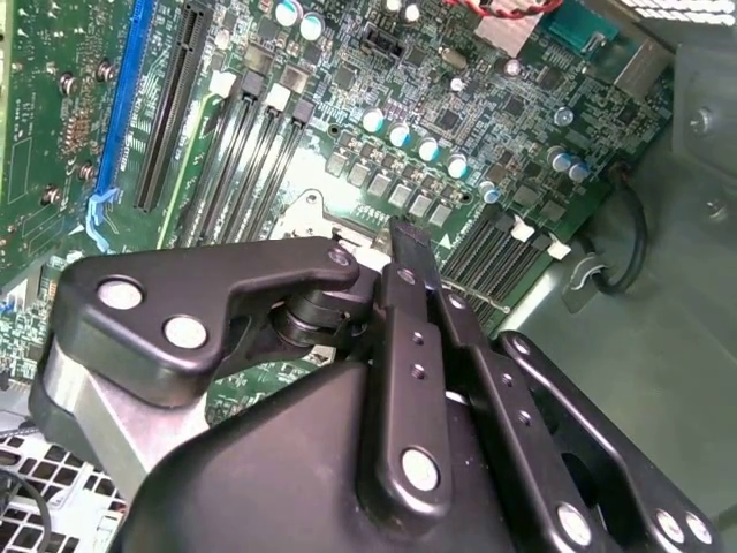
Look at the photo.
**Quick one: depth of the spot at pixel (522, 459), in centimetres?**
Its depth is about 7.4cm.

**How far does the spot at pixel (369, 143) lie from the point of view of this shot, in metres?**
Roughly 0.193m from the viewpoint.

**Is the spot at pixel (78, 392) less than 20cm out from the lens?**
Yes

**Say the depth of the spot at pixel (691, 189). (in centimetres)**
16.6cm.

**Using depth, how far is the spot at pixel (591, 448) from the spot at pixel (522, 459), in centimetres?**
Around 3.5cm.

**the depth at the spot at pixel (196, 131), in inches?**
I'd estimate 6.3in.

